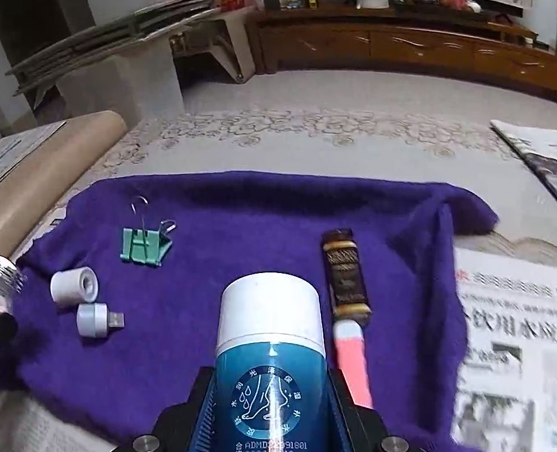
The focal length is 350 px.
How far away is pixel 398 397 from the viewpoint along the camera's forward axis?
0.166m

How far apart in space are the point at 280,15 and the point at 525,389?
2.044 meters

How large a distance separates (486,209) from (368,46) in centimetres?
179.3

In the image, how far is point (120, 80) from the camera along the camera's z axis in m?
1.268

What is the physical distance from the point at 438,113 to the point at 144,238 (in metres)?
1.430

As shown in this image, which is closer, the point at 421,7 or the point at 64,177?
the point at 64,177

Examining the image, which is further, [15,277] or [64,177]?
[64,177]

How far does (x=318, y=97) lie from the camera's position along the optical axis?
1599 millimetres

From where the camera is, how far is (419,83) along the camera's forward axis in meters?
1.635

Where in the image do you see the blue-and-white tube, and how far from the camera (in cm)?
(270, 390), 8.5 cm

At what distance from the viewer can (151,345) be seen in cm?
21.6

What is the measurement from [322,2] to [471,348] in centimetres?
204.8

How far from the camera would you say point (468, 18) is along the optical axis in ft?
4.627

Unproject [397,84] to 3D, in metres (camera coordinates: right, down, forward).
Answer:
(0.593, -0.743, 1.636)

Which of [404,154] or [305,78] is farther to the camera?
[305,78]

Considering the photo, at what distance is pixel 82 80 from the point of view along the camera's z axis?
1296 mm

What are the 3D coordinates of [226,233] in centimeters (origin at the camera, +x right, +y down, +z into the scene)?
(-4.2, 0.6, 28.7)

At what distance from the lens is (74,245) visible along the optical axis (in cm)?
29.6
